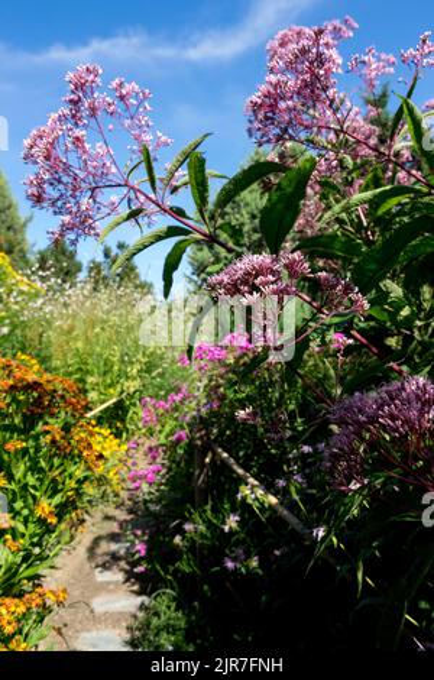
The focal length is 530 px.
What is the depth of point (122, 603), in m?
3.23
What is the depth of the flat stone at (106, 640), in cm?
288.9
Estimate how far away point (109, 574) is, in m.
3.55
